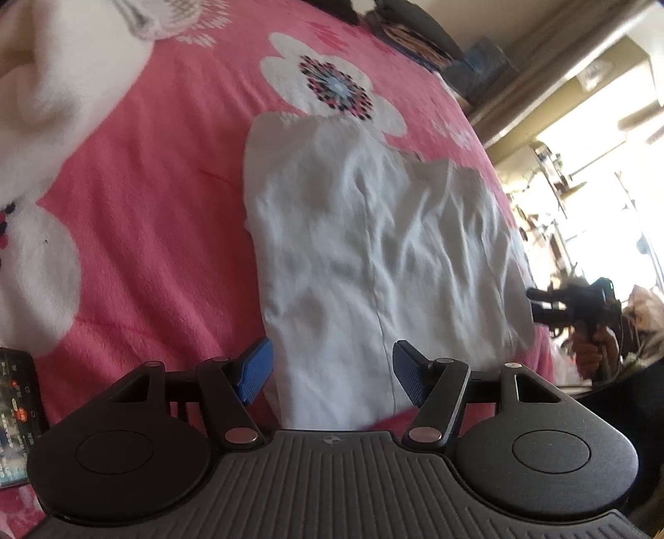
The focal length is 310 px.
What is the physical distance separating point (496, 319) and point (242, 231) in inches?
12.43

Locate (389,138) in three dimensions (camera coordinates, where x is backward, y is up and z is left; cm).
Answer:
(-38.8, 17.6, -7.5)

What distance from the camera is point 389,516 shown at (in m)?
0.038

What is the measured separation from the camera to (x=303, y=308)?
7.81 inches

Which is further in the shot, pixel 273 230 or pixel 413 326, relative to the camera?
pixel 413 326

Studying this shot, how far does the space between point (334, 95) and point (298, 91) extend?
6.5 centimetres

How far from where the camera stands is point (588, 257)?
2116mm

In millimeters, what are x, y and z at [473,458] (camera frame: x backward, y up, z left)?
(-50, -40, -29)

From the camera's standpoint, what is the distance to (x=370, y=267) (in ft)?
0.803

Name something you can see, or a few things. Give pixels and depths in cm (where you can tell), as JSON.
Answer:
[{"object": "phone", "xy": [16, 414]}, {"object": "white garment", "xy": [373, 257], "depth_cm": 25.0}, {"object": "pink flowered blanket", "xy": [157, 174], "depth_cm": 17.9}, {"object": "white fluffy cloth", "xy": [54, 83]}]

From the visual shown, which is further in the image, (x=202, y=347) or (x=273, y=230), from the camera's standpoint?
(x=273, y=230)

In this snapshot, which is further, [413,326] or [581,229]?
[581,229]

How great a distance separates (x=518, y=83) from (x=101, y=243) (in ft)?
6.250

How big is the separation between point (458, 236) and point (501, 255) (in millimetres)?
120

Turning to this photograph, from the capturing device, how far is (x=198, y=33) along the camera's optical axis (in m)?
0.257

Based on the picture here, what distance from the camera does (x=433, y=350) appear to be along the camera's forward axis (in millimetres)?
259

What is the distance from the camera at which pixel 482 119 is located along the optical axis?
1.515 m

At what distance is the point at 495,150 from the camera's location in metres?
1.717
